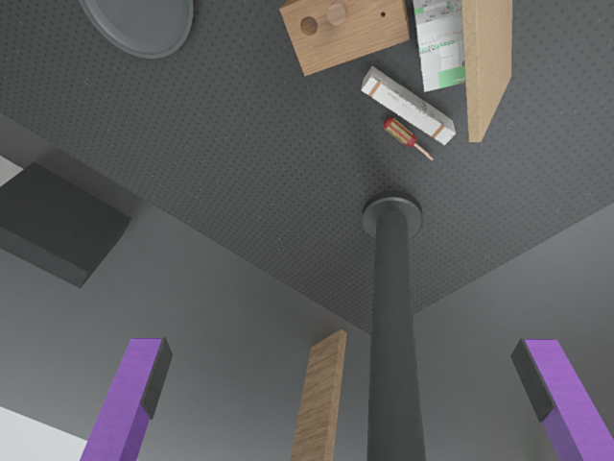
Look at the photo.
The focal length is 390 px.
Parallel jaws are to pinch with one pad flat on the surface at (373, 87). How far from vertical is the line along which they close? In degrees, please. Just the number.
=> 1
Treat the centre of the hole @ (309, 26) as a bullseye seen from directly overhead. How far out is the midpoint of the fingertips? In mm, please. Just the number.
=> 67
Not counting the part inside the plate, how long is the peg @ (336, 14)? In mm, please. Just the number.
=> 22
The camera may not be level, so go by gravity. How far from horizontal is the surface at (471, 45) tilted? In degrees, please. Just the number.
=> 21
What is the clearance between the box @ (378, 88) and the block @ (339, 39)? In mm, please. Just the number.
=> 35
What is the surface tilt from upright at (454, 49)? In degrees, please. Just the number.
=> 90
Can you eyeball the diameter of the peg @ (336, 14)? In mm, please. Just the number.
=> 17
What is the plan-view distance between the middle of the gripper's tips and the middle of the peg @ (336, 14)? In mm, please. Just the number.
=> 46
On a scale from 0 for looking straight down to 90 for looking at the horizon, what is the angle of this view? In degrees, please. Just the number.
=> 42
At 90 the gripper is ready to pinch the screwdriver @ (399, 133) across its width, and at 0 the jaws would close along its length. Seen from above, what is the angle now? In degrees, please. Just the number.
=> 36
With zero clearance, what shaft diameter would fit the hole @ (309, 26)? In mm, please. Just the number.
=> 17
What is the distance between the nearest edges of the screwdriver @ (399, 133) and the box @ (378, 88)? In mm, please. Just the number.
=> 17
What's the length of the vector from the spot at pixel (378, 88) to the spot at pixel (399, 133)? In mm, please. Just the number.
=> 74
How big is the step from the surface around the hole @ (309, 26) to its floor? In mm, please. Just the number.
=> 12
